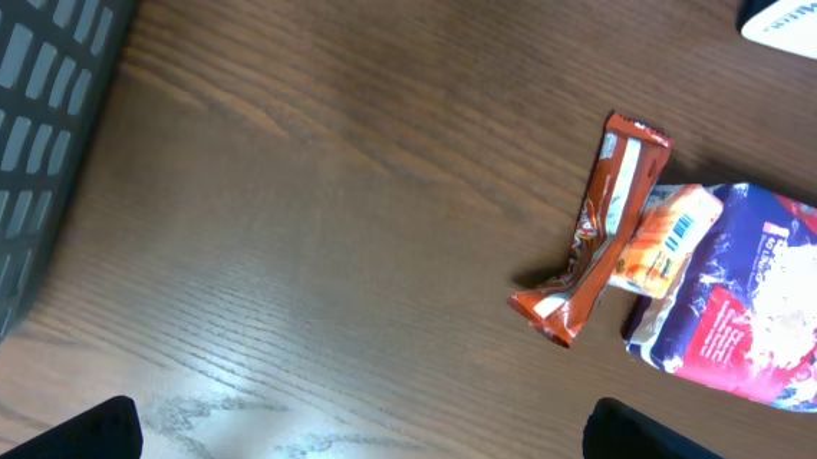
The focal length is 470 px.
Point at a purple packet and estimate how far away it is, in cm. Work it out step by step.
Location: (725, 334)
Edge pixels: (715, 387), (781, 197)
Apparent size = √((781 - 715)² + (387 - 197)²) = 201 px
Actual size ≈ 13.1 cm
Depth = focal length · actual size / apparent size = 470 · 13.1 / 201 = 30.6 cm
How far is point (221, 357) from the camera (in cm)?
33.9
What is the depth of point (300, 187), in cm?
33.1
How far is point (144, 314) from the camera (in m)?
0.33
